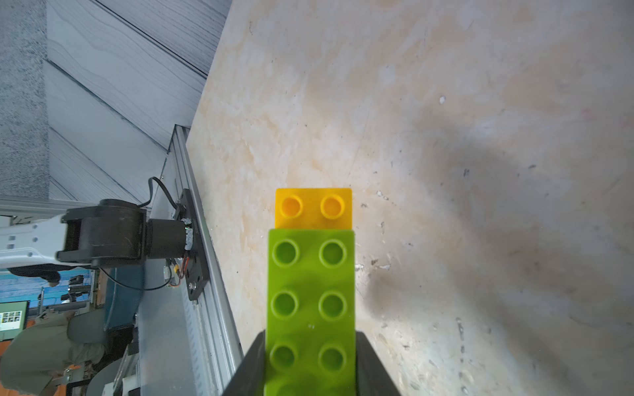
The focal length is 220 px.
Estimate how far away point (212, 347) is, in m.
0.314
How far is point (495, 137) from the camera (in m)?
0.115
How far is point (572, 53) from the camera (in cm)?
9.9
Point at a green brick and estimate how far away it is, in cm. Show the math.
Pixel: (311, 352)
Endpoints: (267, 312), (354, 312)
Apparent span = 354 − 267 = 87 px
Actual span ≈ 2.6 cm
Depth = focal length × actual span ÷ apparent span = 220 × 2.6 ÷ 87 = 6.6 cm
